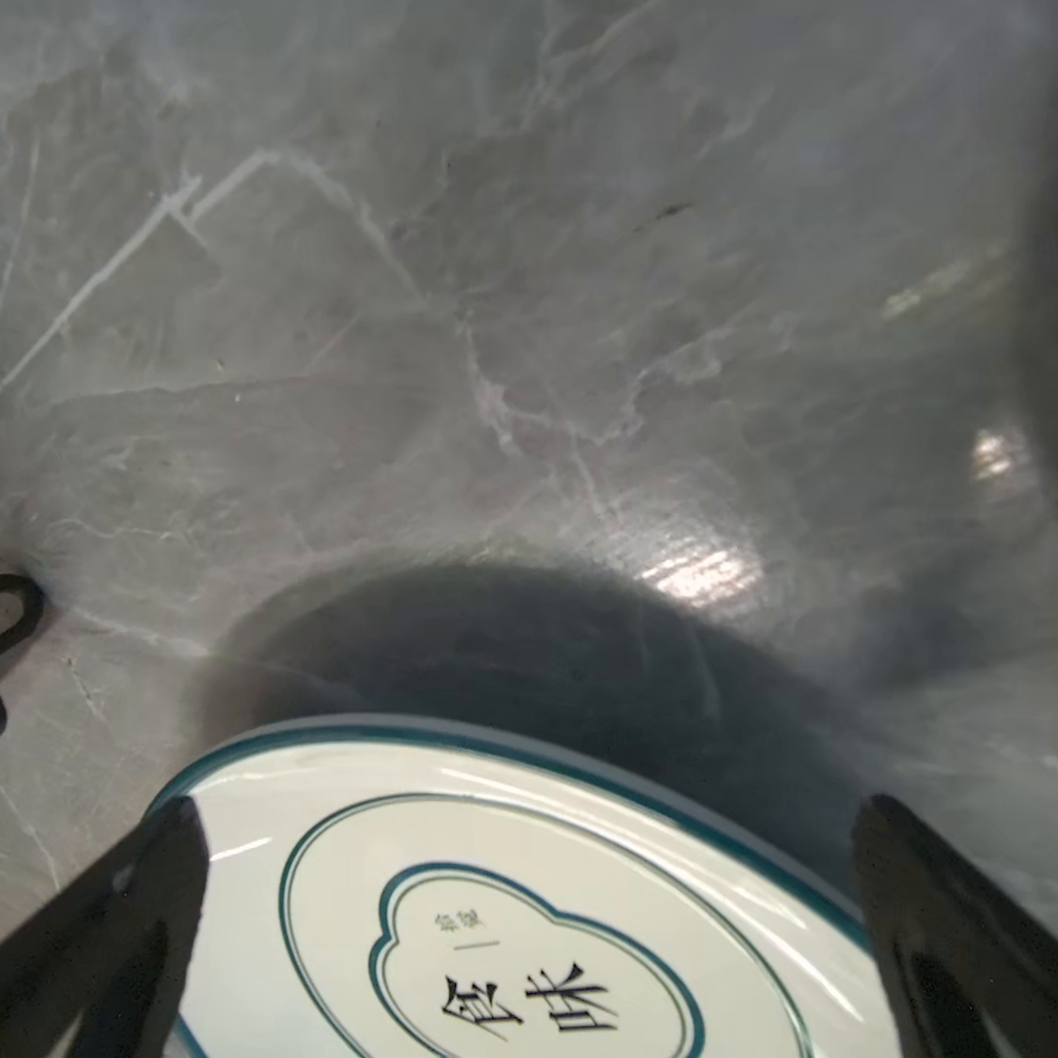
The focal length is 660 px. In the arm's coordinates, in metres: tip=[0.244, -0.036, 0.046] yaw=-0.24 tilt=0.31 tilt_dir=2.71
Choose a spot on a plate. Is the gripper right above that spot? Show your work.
Plate: at (469, 898)
Where the gripper would land: (576, 664)
Error right in the picture ≈ -0.020 m
Error up in the picture ≈ -0.057 m
Picture right, in the arm's axes = (cos(yaw), sin(yaw)) = (cos(-0.24), sin(-0.24)) = (0.971, -0.238)
Picture up, in the arm's axes = (-sin(yaw), cos(yaw)) = (0.238, 0.971)
Move = error right · picture right + error up · picture up = -0.020 · (0.971, -0.238) + (-0.057) · (0.238, 0.971) = (-0.033, -0.051) m
Target = tip + move = (0.244, -0.036) + (-0.033, -0.051) = (0.211, -0.087) m
Length of the move = √((-0.033)² + (-0.051)²) = 0.061 m
Lined up (within 0.02 m)? 0.061 ≥ 0.02, so no
